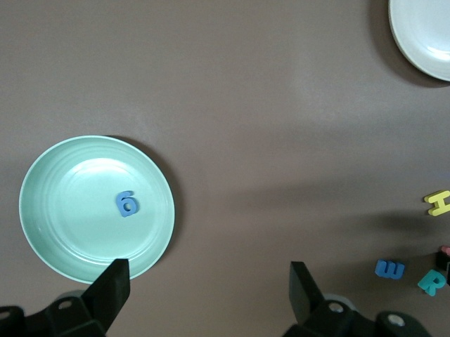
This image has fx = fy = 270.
Report the depth value at pixel 350,61. I need it in metres. Digits only. 0.359
what depth is the green plate at pixel 97,209 at
I need it in metres. Digits only. 0.369
If you measured straight from the green plate at pixel 97,209 to pixel 382,172 with a ruler, what would you get? I need it in metres. Digits only. 0.397
If I'm looking through this camera, how far away is pixel 382,172? I need it in metres. Digits only. 0.380
